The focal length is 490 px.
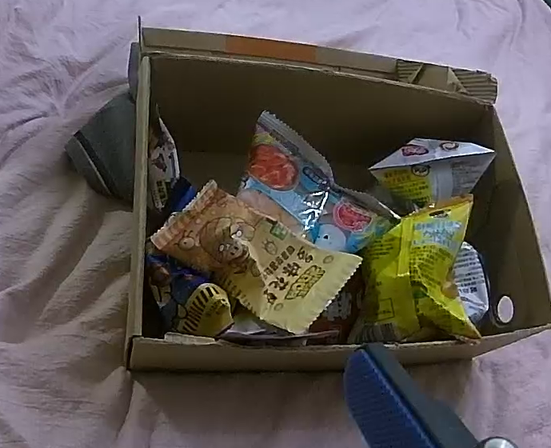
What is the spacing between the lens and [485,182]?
379 mm

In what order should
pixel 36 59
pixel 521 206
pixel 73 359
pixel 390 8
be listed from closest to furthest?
pixel 73 359, pixel 521 206, pixel 36 59, pixel 390 8

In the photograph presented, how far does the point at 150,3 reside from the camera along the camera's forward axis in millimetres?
655

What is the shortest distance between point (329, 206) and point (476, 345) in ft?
0.43

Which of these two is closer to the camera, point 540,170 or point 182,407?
point 182,407

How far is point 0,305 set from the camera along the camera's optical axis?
10.89 inches

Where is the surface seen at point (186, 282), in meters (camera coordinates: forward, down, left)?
(0.267, 0.032, 0.048)

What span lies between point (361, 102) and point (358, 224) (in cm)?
11.1

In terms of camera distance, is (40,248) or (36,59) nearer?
(40,248)

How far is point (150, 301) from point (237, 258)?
0.205 ft

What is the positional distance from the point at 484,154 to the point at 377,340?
0.525ft

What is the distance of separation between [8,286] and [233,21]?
1.875 feet

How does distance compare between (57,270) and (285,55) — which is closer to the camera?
(57,270)

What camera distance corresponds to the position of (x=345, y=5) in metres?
0.89

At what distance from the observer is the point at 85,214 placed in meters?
0.36

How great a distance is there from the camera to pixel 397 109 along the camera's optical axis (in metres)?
0.36

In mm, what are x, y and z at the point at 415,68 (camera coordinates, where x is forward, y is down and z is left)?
(497, -160, -157)

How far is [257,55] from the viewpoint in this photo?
48.2 cm

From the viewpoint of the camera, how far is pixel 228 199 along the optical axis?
0.29m

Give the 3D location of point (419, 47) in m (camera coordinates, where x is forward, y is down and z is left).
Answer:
(0.801, -0.295, -0.266)

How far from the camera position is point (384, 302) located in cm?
28.2

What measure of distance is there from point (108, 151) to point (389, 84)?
0.750 feet

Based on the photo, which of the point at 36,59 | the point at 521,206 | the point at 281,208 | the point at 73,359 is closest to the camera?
the point at 73,359
